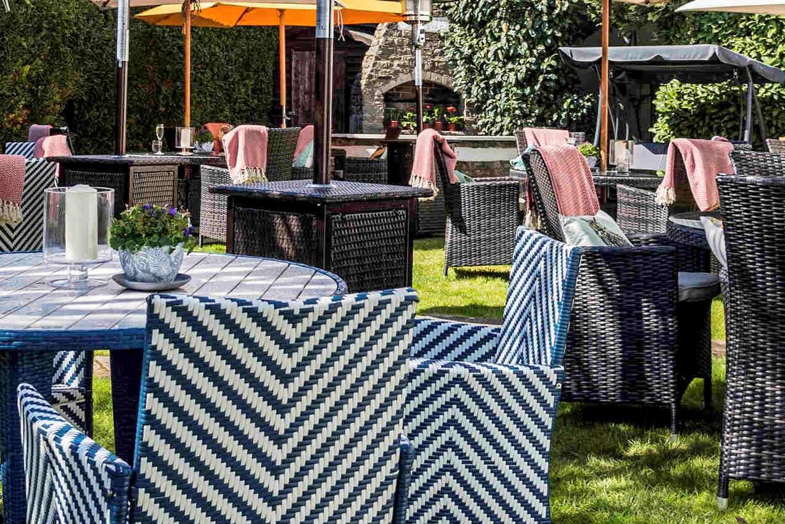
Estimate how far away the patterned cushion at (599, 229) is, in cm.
518.0
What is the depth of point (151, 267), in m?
3.037
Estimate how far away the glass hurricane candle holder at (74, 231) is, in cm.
324.4
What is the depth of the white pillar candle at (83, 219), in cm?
323.0
